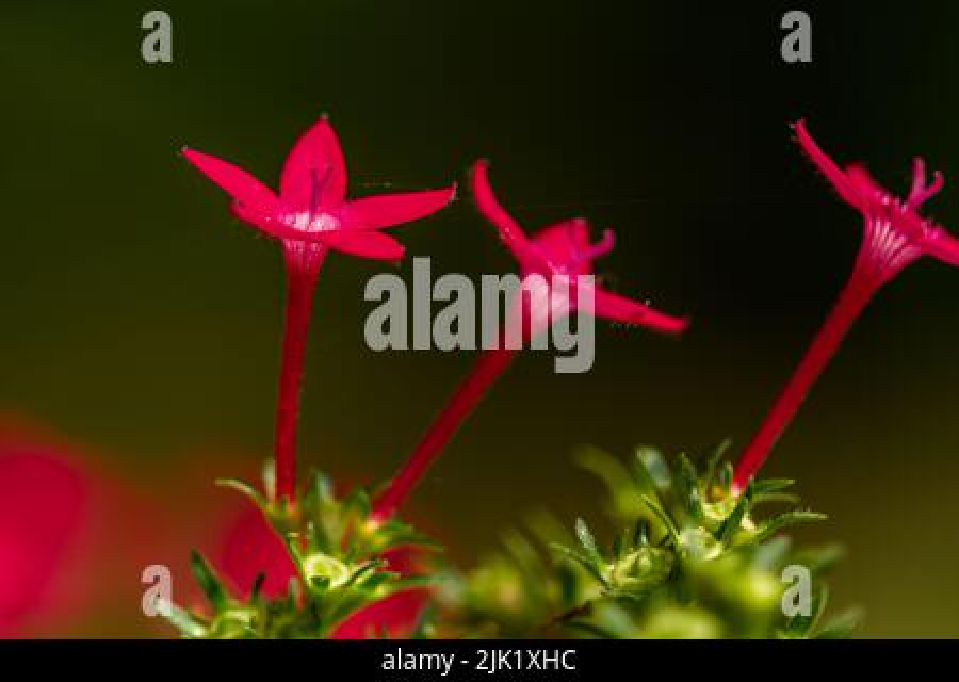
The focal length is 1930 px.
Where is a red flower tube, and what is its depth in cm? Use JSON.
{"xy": [307, 250], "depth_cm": 14.0}
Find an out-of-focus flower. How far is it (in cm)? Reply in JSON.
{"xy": [531, 316], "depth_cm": 14.5}
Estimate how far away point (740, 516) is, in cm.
13.3
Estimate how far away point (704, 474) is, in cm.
14.2
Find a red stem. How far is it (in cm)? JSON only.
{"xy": [293, 378], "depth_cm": 14.3}
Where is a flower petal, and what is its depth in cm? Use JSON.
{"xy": [393, 209], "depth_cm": 13.4}
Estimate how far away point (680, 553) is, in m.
0.13
